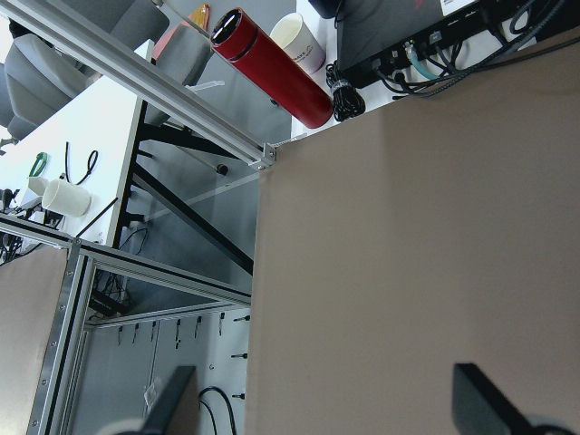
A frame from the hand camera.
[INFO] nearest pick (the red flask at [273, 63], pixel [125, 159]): the red flask at [273, 63]
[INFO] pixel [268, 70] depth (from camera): 64.7 cm
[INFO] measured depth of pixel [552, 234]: 39.4 cm
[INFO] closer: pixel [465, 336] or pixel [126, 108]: pixel [465, 336]
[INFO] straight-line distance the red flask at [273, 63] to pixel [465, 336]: 46.7 cm
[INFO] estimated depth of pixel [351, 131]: 63.0 cm
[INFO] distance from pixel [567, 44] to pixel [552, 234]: 22.1 cm
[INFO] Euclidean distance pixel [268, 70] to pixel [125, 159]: 68.2 cm
